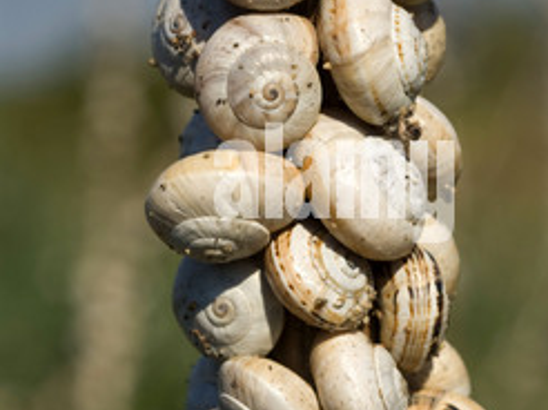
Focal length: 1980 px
* **estimated depth of the snail shell at (x=223, y=203):** 203 millimetres
* **the spot at pixel (x=442, y=388) depth from viewpoint:** 227 millimetres
* **the spot at pixel (x=228, y=339) z-depth:** 211 millimetres
* **the spot at pixel (x=290, y=252) camera distance:** 206 millimetres
* **measured depth of the spot at pixel (x=310, y=304):** 204 millimetres
